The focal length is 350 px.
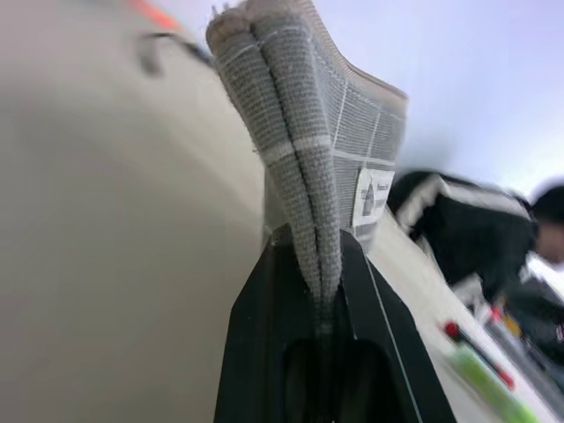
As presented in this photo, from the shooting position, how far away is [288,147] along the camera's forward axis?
0.202ft

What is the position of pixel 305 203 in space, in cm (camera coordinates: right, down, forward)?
(0.4, -0.2, 6.3)

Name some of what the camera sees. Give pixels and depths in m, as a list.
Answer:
- fabric [309,132]: 0.061 m

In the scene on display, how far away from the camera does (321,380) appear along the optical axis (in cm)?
6.2

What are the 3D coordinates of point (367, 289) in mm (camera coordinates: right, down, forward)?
(15, 14, 62)

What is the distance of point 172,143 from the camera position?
0.674 ft

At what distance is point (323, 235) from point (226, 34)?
1.53 inches

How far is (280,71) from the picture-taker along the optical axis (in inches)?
2.37

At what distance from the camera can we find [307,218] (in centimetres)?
6.3

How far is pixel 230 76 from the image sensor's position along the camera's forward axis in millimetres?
61

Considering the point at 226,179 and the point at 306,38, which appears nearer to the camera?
the point at 306,38

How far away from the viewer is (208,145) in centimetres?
24.1

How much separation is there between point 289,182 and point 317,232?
10 millimetres

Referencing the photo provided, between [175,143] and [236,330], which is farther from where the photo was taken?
[175,143]

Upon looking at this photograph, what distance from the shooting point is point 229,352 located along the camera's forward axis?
0.057 metres

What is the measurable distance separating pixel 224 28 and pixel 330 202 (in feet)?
0.116

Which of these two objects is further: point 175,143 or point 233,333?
point 175,143

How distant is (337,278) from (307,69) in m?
0.038
